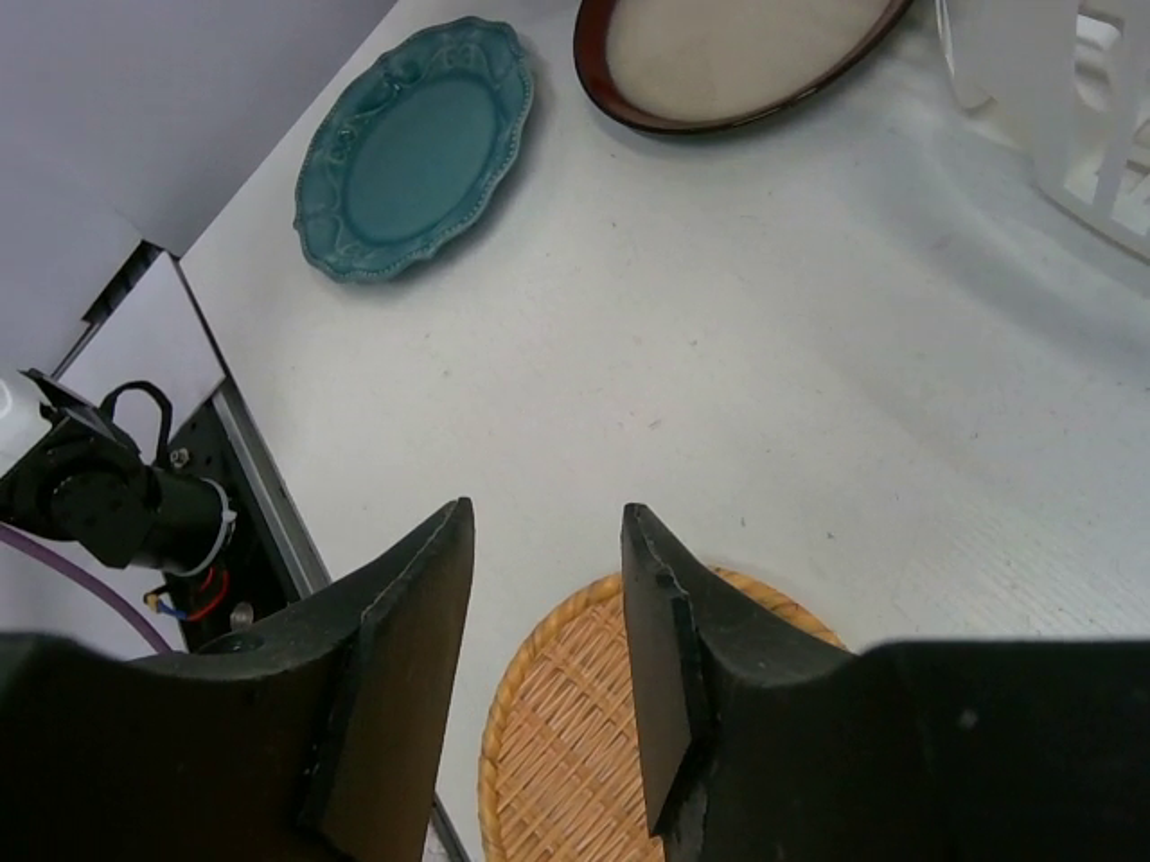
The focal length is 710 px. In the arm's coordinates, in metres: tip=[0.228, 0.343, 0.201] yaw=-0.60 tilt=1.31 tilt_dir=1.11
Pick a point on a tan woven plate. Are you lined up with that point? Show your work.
Tan woven plate: at (561, 785)
Where the gripper would land if it went straight down: (758, 626)
Offset right in the picture ≈ -0.087 m
Offset up in the picture ≈ -0.063 m
Picture right, in the arm's axes = (cos(yaw), sin(yaw)) = (cos(-0.60), sin(-0.60)) = (0.825, -0.565)
Picture up, in the arm's axes = (-sin(yaw), cos(yaw)) = (0.565, 0.825)
Move = offset right · picture right + offset up · picture up = -0.087 · (0.825, -0.565) + (-0.063) · (0.565, 0.825) = (-0.107, -0.003) m
Target = tip + move = (0.228, 0.343) + (-0.107, -0.003) = (0.121, 0.340) m
Length of the move = √((-0.107)² + (-0.003)²) = 0.107 m
Lined up (within 0.02 m)? 0.107 ≥ 0.02, so no
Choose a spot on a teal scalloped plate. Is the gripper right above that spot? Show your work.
Teal scalloped plate: at (414, 151)
Where the gripper would land if it went straight down: (758, 626)
Offset right in the picture ≈ -0.205 m
Offset up in the picture ≈ 0.333 m
Picture right, in the arm's axes = (cos(yaw), sin(yaw)) = (cos(-0.60), sin(-0.60)) = (0.825, -0.565)
Picture up, in the arm's axes = (-sin(yaw), cos(yaw)) = (0.565, 0.825)
Move = offset right · picture right + offset up · picture up = -0.205 · (0.825, -0.565) + 0.333 · (0.565, 0.825) = (0.019, 0.391) m
Target = tip + move = (0.228, 0.343) + (0.019, 0.391) = (0.247, 0.734) m
Length of the move = √(0.019² + 0.391²) = 0.391 m
Lined up (within 0.02 m)? 0.391 ≥ 0.02, so no
